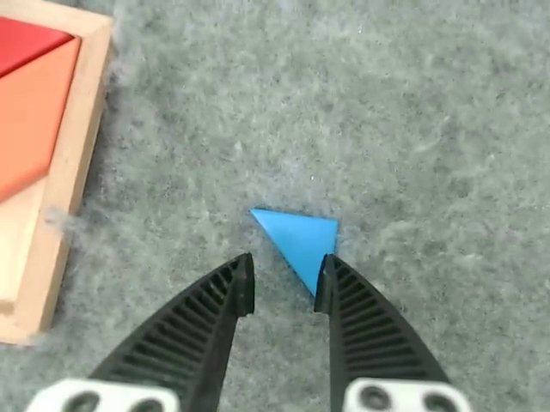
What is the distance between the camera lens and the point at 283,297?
15.4 cm

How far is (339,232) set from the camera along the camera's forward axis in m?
0.16

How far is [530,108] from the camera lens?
176 mm

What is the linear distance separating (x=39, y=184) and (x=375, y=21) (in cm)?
14.9

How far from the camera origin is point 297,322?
0.504ft

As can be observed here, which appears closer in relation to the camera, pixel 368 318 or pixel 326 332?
pixel 368 318

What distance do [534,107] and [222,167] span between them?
5.64 inches

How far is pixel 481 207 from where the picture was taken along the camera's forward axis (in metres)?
0.17

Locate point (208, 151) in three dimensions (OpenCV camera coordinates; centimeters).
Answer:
(-3.0, -2.2, 15.4)

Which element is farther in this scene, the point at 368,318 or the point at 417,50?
the point at 417,50

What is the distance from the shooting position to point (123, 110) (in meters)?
0.15

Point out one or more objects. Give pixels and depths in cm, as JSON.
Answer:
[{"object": "small light blue triangle", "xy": [300, 236], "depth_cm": 14.9}]

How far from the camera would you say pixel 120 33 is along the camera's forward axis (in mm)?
152

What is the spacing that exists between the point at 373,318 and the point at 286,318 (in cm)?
5.9

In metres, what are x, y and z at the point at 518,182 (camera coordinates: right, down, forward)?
(0.104, -0.011, 0.172)

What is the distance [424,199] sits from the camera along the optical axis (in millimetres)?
165

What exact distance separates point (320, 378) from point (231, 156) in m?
0.10

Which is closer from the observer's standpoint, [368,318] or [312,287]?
[368,318]
